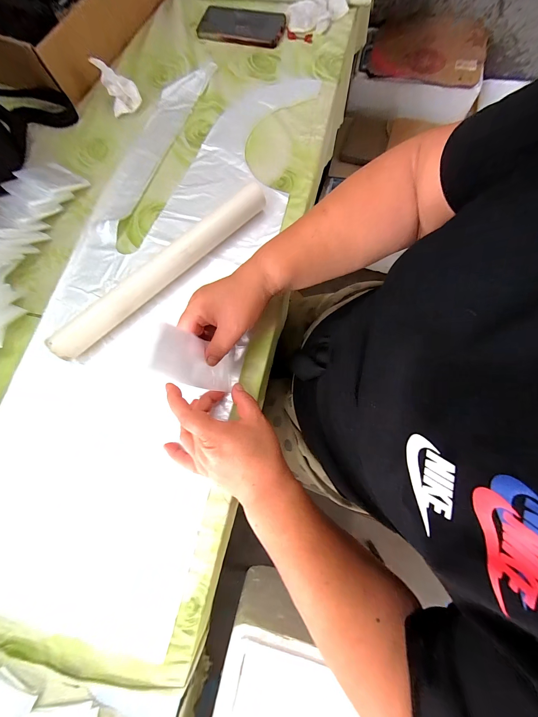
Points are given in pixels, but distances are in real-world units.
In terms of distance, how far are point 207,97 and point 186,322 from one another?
45.0 cm

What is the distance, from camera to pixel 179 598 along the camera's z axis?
0.965 feet

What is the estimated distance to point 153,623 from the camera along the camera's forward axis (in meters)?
0.287

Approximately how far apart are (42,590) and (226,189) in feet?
1.919

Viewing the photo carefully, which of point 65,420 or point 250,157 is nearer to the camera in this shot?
point 65,420

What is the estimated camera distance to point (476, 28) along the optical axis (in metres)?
0.945

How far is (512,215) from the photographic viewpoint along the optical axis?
0.764 feet

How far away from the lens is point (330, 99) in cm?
46.5

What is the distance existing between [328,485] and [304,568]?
176 mm

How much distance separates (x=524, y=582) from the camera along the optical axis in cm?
11.8

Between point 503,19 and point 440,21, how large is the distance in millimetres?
261

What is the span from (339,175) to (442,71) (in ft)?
1.721

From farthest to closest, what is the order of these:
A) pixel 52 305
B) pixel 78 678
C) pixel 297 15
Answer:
1. pixel 297 15
2. pixel 52 305
3. pixel 78 678

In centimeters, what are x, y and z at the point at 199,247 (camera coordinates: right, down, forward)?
(-9.8, -15.8, 36.6)

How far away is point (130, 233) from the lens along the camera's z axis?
0.407 metres

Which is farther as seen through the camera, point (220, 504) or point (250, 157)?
point (250, 157)

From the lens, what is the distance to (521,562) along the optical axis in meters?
0.124

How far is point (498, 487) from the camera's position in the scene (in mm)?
135

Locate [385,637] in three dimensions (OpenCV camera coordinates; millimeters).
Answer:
(91, 218, 202)

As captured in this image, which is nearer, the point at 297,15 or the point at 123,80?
the point at 123,80

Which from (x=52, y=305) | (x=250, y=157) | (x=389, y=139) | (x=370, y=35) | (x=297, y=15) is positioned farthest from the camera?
(x=370, y=35)

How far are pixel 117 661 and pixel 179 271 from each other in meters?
0.457

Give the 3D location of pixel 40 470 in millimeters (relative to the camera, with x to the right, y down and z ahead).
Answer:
(-303, 149, 343)
